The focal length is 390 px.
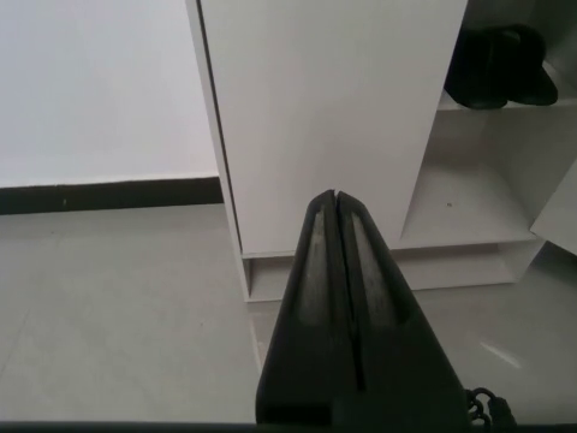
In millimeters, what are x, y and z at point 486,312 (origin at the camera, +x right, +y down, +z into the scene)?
(365, 177, 712)

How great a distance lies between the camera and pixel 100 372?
0.643 metres

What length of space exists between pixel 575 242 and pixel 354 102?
442mm

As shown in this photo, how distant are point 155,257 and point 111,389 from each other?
25.6 centimetres

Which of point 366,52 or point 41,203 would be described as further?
point 41,203

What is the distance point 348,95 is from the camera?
1.400 ft

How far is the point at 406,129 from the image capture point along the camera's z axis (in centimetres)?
46.7

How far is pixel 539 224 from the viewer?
0.624 m

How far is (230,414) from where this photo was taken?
1.942 ft

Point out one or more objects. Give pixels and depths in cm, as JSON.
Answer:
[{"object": "black slippers", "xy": [503, 66], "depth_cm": 55.9}]

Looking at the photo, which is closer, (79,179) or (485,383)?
(485,383)

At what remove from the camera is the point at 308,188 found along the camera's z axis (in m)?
0.520

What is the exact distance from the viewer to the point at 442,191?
717mm

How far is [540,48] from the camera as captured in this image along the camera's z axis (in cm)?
56.6

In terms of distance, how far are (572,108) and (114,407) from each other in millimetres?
813

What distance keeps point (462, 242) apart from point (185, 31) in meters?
0.564

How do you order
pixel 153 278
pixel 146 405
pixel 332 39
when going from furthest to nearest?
pixel 153 278
pixel 146 405
pixel 332 39

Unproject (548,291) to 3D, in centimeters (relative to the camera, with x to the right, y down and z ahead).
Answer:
(50.4, 14.6, 73.9)
